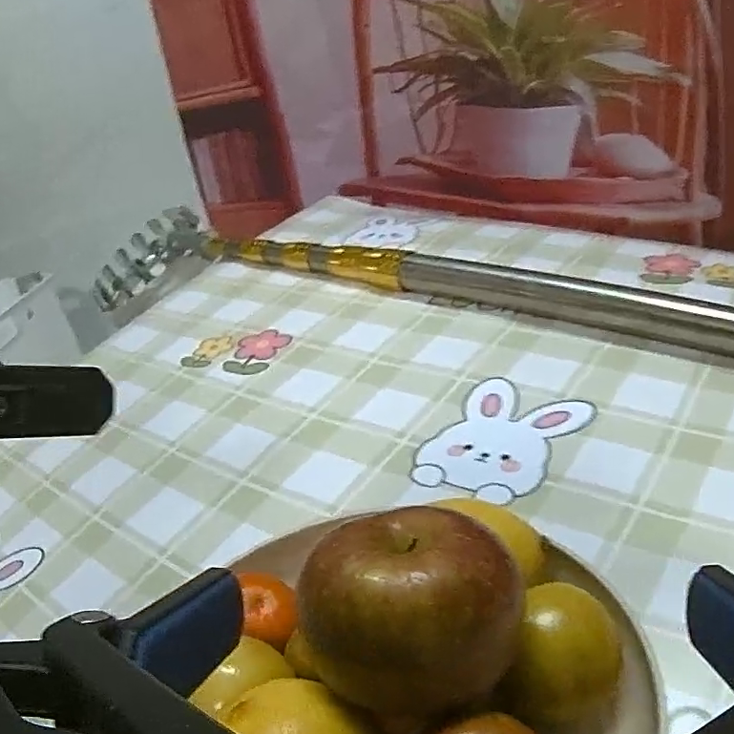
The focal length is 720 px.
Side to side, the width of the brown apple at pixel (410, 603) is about 62 mm.
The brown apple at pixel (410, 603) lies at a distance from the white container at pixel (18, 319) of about 1231 mm.
